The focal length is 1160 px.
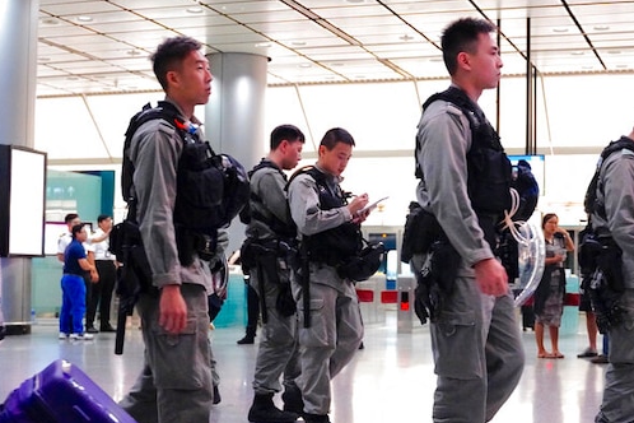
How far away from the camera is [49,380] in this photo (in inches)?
110

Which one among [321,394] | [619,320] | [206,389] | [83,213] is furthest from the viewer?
[83,213]

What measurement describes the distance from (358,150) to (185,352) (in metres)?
19.3

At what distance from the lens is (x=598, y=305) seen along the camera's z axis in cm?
492

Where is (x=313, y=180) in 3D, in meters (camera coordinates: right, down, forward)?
(-0.02, -0.16, 6.03)

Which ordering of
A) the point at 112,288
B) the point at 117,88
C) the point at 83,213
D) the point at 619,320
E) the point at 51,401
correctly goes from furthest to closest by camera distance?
the point at 117,88 → the point at 83,213 → the point at 112,288 → the point at 619,320 → the point at 51,401

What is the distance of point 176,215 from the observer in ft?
12.0

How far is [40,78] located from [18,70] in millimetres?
9924

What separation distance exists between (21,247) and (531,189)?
9621 mm

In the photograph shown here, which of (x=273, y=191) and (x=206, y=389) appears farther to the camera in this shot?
(x=273, y=191)

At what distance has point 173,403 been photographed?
357 centimetres

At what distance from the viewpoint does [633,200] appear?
4829 millimetres

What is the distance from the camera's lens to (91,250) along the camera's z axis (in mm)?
15035

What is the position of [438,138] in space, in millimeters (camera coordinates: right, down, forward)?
(412, -248, 3960)

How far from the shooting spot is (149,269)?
3542mm

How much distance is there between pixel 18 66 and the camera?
12.8m

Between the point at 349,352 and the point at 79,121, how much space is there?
64.1 ft

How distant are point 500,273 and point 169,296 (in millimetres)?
1096

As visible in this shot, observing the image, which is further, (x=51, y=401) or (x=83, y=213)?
(x=83, y=213)

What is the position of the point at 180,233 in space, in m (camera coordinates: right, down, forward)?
(-0.43, 0.07, 3.63)

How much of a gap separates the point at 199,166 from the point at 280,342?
117 inches

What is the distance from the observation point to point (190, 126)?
376cm
